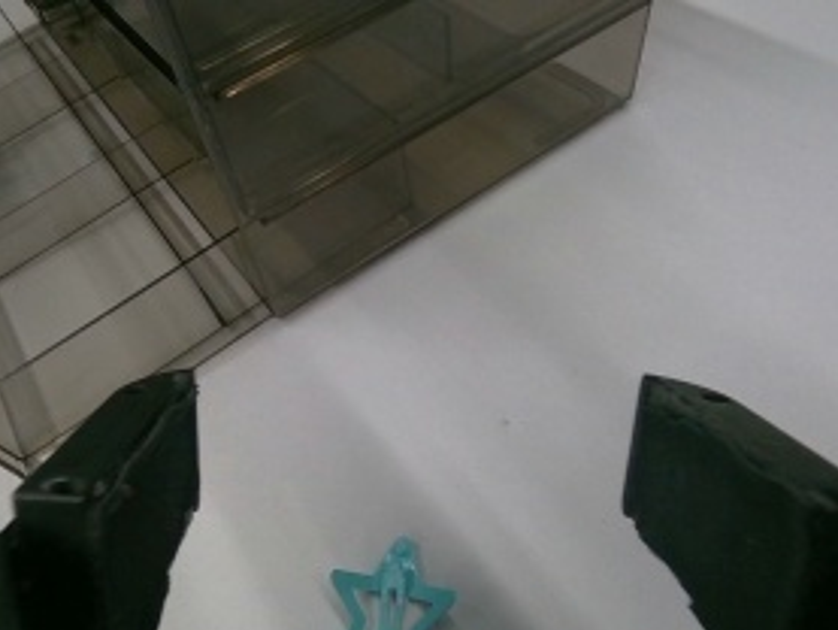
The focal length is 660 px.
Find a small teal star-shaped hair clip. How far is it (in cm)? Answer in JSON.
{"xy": [397, 589], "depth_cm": 13.4}
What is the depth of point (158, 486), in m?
0.080
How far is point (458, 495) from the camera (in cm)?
14.5
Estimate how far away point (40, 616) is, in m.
0.066
